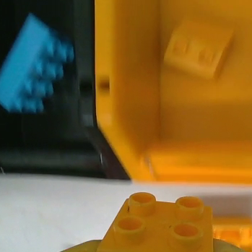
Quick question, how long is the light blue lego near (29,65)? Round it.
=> around 7cm
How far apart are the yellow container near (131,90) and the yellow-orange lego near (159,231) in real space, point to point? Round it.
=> 9cm or so.
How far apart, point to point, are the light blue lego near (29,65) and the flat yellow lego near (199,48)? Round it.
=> Approximately 11cm.
